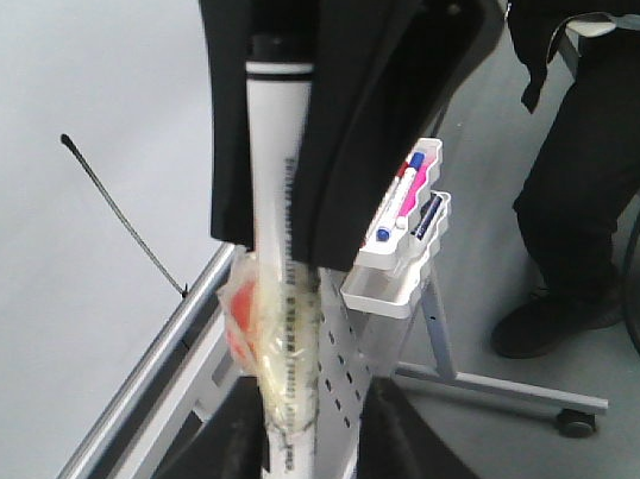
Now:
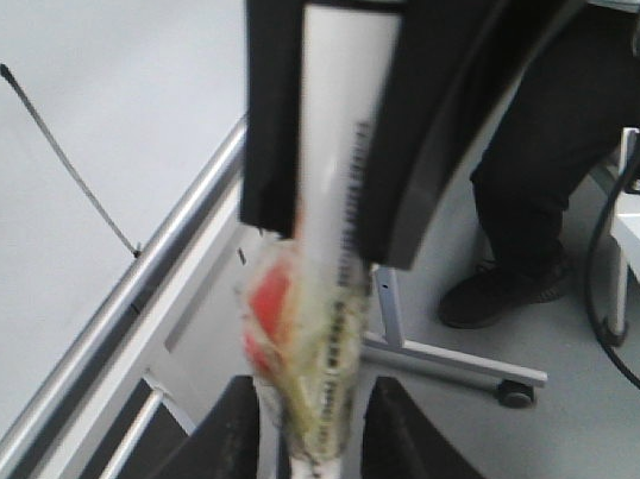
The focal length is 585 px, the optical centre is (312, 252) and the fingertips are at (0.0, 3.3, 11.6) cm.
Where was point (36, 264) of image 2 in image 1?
[95, 306]
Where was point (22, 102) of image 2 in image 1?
[81, 166]
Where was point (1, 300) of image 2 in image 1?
[65, 340]
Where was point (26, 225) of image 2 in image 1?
[87, 272]
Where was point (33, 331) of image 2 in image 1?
[92, 368]
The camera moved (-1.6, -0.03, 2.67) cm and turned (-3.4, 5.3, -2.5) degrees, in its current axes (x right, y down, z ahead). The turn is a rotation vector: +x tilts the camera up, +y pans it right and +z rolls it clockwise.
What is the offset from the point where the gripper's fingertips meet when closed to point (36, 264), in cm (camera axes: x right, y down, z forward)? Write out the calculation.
In image 1: (95, 306)
Lens distortion: small
With the camera's turn undone = (95, 306) rotated by (3.4, -5.3, 2.5) degrees = (30, 262)
Disparity in x = 30 - 36 = -6 px, too small to triangulate
Depth by eye ~ 32.8 cm
Right of the camera ~ -15.3 cm
Down from the camera ~ 0.7 cm
From the fingertips = (right, down, depth) - fingertips = (-15.3, 0.7, 32.8) - (0.0, 3.3, 11.6) = (-15.3, -2.6, 21.2) cm
Between the fingers? no
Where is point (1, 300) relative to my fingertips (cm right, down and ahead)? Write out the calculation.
In image 1: (65, 340)
Lens distortion: small
With the camera's turn undone = (65, 340) rotated by (3.4, -5.3, 2.5) degrees = (-3, 295)
Disparity in y = 295 - 300 = -5 px, too small to triangulate
Depth by eye ~ 31.2 cm
Right of the camera ~ -16.4 cm
Down from the camera ~ 2.5 cm
From the fingertips = (right, down, depth) - fingertips = (-16.4, 2.5, 31.2) - (0.0, 3.3, 11.6) = (-16.4, -0.8, 19.6) cm
Between the fingers? no
